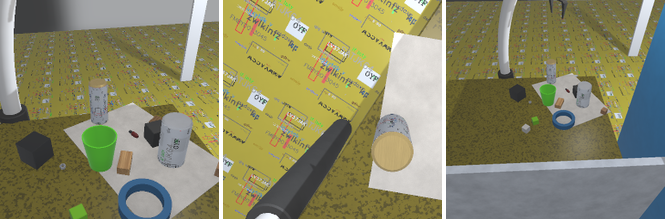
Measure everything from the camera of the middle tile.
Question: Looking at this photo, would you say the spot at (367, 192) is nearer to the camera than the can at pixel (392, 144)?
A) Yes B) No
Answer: B)

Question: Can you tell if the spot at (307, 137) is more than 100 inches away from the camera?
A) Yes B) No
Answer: B)

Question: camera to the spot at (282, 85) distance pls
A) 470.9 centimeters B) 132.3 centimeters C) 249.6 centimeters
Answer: B)

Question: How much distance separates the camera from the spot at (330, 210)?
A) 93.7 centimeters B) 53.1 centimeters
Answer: B)

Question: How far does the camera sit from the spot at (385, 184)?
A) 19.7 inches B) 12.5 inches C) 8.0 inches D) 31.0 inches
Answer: A)

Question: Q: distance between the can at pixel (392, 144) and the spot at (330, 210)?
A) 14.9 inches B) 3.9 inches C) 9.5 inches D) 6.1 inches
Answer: C)

